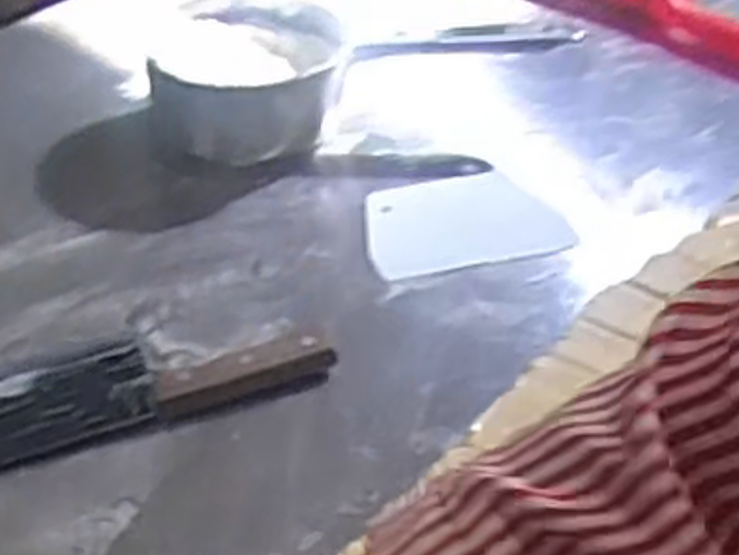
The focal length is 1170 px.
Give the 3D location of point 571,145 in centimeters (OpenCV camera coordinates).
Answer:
(17.4, -11.4, 103.5)

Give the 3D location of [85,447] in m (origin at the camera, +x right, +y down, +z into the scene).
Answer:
(-0.166, 0.099, 0.672)

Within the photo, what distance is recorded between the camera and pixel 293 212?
0.869 meters

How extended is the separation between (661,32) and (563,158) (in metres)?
0.183

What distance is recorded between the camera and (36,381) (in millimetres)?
716

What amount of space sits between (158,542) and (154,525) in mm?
11

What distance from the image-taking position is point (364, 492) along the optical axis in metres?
0.655

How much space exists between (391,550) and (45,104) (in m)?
0.758

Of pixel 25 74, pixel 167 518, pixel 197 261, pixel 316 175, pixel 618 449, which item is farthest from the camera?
pixel 25 74

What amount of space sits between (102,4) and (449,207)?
46.2cm

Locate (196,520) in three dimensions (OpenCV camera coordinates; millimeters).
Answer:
(-95, 133, 633)

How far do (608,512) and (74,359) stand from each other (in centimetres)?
47.3

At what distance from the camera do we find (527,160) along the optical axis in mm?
1043

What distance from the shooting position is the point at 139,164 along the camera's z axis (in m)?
0.904

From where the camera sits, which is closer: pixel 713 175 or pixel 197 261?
pixel 197 261

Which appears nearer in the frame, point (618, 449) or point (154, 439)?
point (618, 449)

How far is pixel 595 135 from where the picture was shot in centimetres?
103.8

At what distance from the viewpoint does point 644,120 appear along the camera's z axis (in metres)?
1.042

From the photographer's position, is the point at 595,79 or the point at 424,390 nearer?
the point at 424,390

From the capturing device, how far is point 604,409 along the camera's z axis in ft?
1.148

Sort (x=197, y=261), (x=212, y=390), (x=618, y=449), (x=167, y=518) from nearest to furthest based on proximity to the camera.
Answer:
(x=618, y=449) < (x=167, y=518) < (x=212, y=390) < (x=197, y=261)

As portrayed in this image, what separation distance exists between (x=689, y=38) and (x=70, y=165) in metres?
0.581

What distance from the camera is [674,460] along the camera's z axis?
334 millimetres
